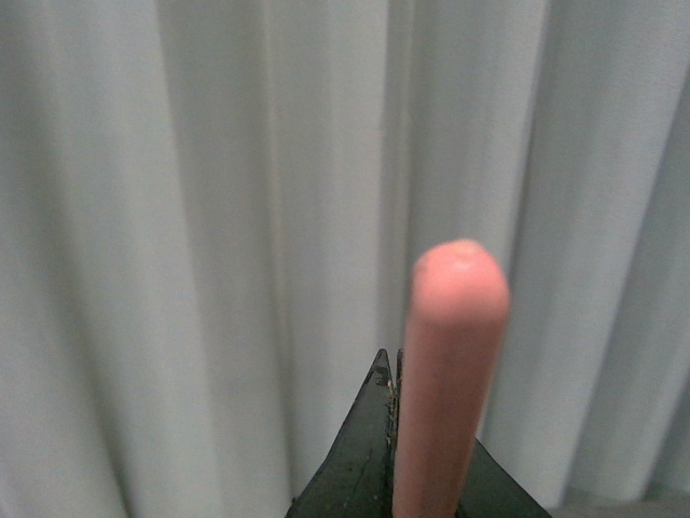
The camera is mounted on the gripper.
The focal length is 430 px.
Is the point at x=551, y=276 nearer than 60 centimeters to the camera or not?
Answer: Yes.
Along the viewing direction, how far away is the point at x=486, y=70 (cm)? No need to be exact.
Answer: 35 centimeters.
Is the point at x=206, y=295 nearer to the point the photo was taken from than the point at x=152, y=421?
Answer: Yes.
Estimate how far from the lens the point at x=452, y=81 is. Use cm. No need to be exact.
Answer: 37 centimeters.
